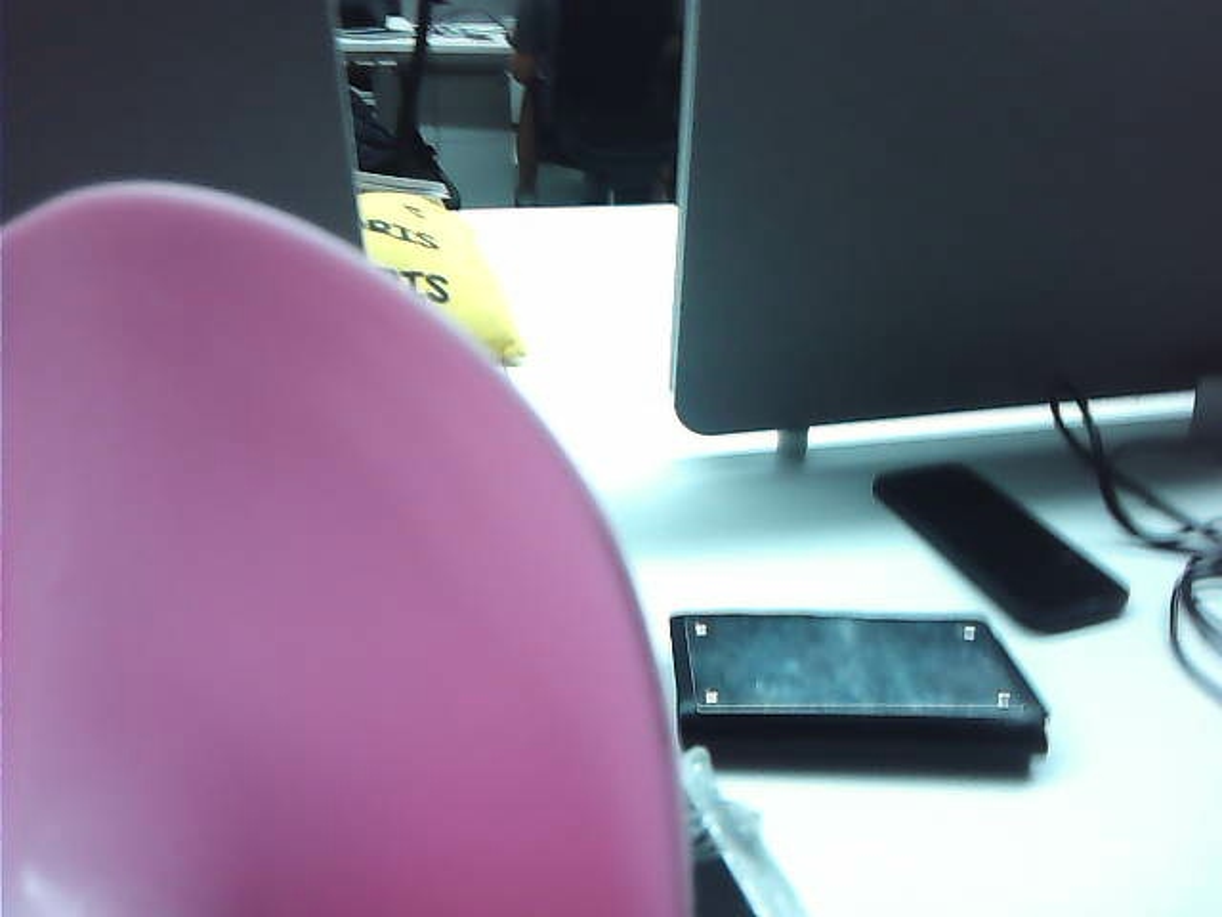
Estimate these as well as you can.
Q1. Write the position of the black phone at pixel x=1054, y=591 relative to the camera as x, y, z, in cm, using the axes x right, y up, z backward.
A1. (25.1, -7.8, -50.5)

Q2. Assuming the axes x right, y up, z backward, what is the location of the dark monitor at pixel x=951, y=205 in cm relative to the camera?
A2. (22.4, 17.0, -59.3)

